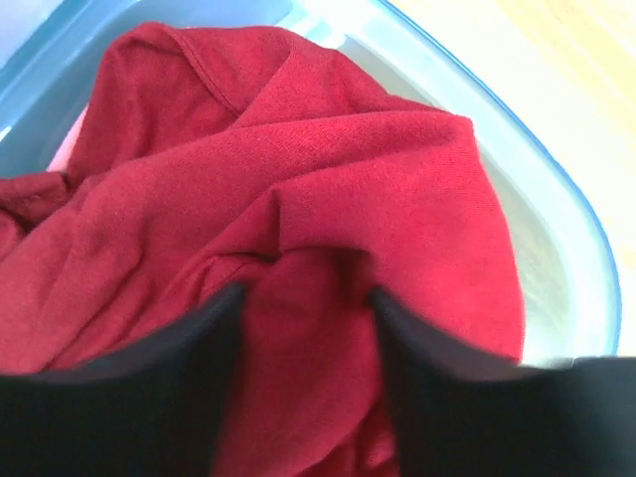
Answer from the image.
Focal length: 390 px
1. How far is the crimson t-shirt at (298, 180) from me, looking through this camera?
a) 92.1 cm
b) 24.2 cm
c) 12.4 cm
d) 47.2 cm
c) 12.4 cm
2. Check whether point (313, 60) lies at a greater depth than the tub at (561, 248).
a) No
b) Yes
a) No
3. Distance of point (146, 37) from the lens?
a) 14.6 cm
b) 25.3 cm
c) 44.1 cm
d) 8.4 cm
a) 14.6 cm
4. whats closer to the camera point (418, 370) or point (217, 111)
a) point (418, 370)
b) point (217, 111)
a) point (418, 370)
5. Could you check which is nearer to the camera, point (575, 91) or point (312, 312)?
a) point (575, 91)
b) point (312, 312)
b) point (312, 312)
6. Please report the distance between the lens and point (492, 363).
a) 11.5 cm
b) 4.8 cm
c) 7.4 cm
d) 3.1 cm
c) 7.4 cm
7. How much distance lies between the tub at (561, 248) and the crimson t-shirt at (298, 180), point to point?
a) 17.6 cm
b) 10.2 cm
a) 17.6 cm
